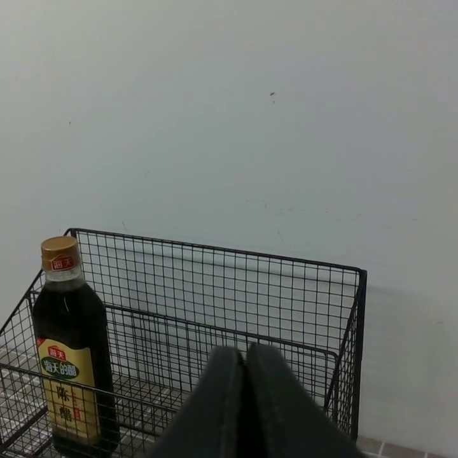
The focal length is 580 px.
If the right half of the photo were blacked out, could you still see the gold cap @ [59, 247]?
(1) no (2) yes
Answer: (2) yes
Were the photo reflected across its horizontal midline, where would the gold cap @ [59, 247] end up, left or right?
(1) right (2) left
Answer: (2) left
